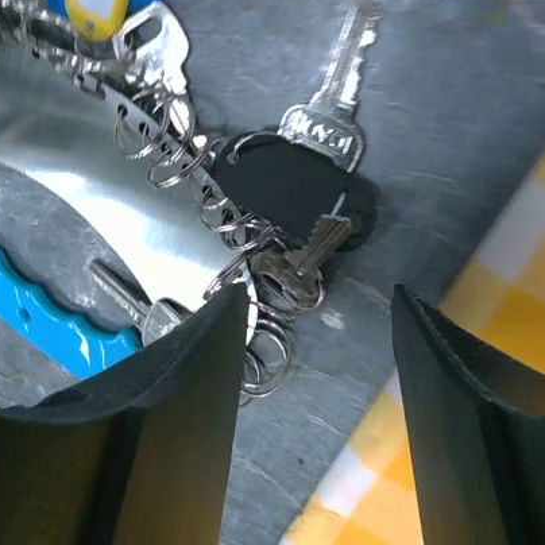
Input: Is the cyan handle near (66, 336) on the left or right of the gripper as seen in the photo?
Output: left
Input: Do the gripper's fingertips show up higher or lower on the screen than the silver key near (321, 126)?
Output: lower
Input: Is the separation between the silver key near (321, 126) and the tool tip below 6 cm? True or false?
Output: true
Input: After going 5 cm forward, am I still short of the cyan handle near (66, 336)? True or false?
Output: false
